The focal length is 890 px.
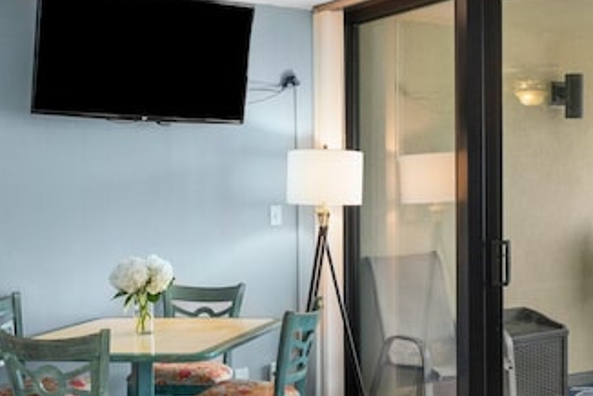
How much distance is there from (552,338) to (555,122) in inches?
39.5

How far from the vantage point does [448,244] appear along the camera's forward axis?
14.2 feet

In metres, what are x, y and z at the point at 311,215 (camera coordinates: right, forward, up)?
(0.09, 5.14, -0.10)

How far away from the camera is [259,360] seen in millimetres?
5020

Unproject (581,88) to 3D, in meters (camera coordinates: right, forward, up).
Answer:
(1.30, 3.97, 0.50)

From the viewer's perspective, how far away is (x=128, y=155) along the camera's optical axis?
15.2 ft

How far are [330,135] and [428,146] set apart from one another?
748mm

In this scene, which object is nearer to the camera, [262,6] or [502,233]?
[502,233]

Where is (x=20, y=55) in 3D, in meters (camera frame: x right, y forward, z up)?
(-1.30, 4.40, 0.68)

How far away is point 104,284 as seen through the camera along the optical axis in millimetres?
4594

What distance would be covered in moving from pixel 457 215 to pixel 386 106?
88 cm

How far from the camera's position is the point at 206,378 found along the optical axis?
4257 millimetres

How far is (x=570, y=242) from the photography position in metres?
4.02

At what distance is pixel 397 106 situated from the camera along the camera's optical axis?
4691 millimetres

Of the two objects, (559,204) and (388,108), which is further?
(388,108)

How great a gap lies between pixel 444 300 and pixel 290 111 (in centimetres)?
143

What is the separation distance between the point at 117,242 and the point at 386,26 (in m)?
1.80

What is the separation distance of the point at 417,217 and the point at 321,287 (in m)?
0.81

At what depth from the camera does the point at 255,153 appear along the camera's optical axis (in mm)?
4978

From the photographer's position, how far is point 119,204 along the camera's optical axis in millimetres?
4626
